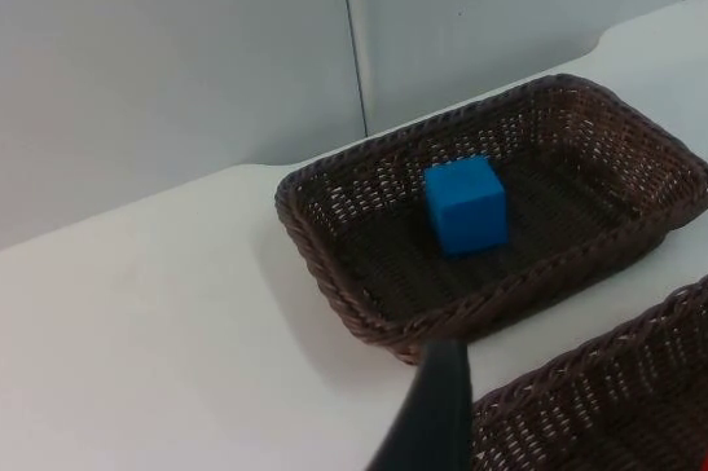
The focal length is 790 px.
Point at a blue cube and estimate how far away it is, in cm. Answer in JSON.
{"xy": [466, 206], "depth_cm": 57.1}
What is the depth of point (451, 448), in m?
0.084
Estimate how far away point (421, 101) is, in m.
0.795
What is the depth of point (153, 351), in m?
0.578
